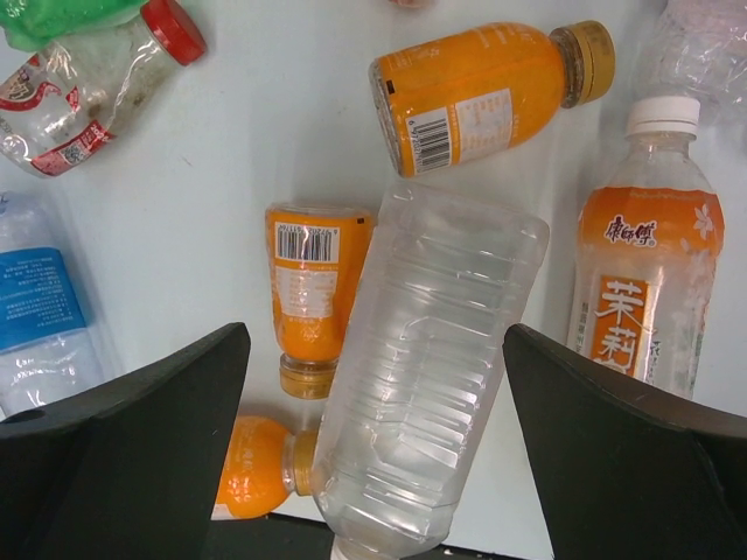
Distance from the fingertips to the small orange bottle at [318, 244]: 106 mm.
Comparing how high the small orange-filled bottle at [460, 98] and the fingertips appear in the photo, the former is higher.
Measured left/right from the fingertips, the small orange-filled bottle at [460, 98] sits 39 mm to the right.
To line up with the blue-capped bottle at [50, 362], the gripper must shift left.
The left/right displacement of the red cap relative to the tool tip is 127 mm to the left.
